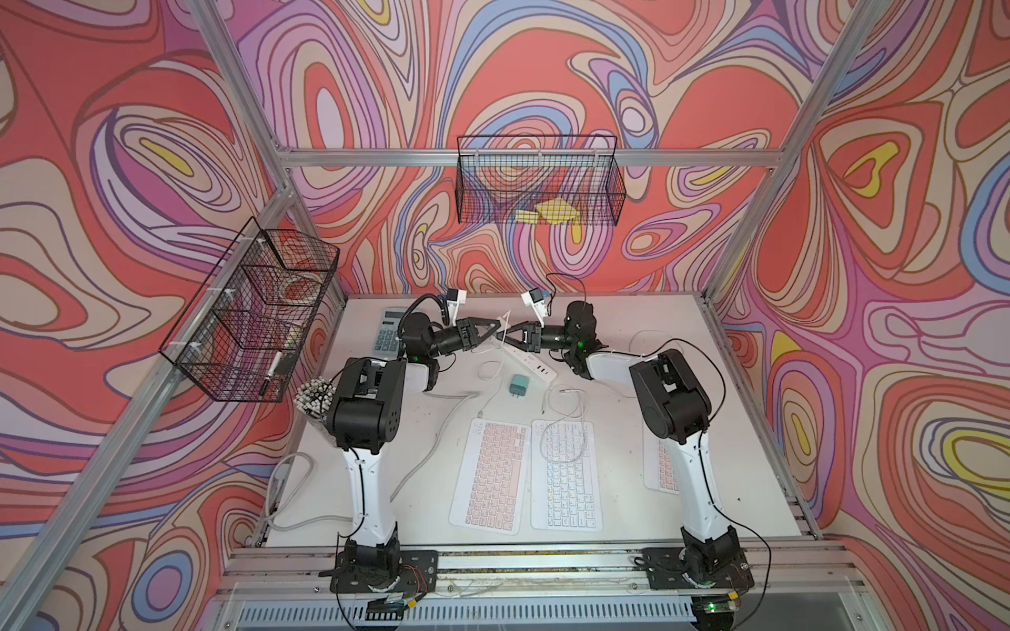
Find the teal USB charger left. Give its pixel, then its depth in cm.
(518, 385), 99.9 cm
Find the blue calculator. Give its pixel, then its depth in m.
(390, 319), 1.144 m
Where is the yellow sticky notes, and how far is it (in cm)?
(554, 211), 93.3 cm
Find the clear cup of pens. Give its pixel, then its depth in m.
(314, 398), 0.786 m
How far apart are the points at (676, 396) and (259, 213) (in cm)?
94.6
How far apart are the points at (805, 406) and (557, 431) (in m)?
0.56
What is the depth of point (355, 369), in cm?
60.5
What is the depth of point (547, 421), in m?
0.95
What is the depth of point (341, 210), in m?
1.03
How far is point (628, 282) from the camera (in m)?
1.25
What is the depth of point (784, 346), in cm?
93.4
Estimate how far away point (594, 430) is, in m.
0.94
